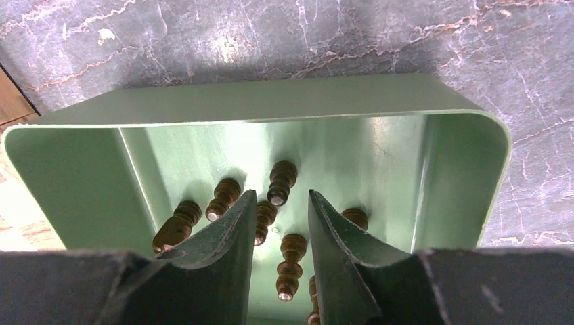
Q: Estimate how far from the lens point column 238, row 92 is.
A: Close to 0.126 m.
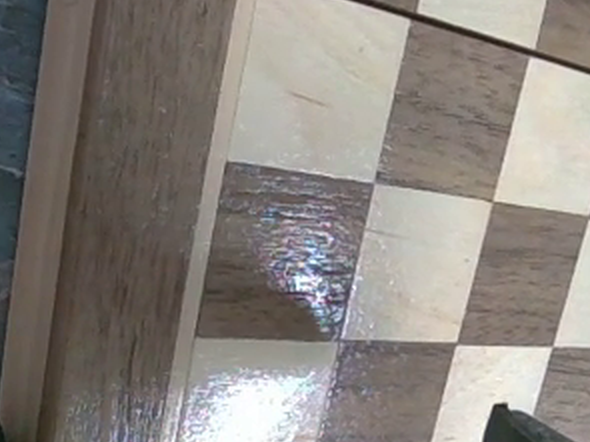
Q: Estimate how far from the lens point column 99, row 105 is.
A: Close to 0.127 m.
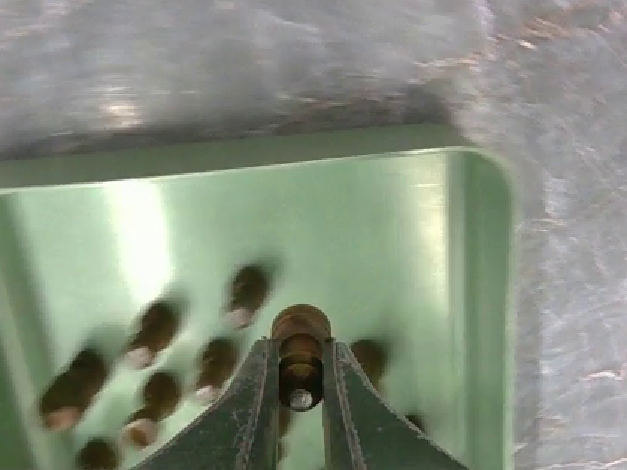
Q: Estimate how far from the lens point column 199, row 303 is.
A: Close to 0.237 m.
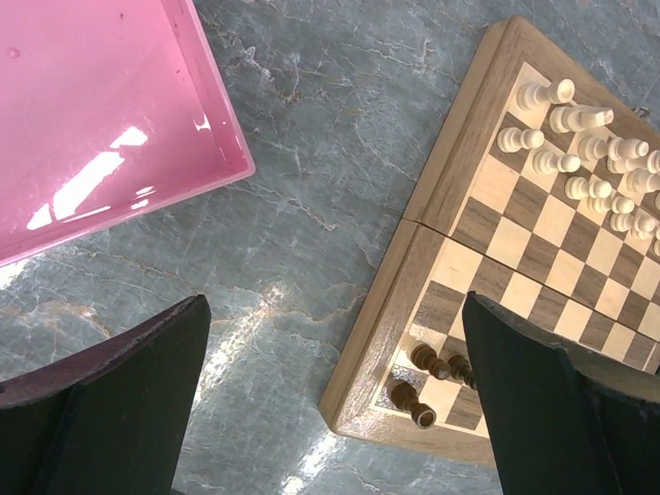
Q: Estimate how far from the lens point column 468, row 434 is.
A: Close to 0.321 m.
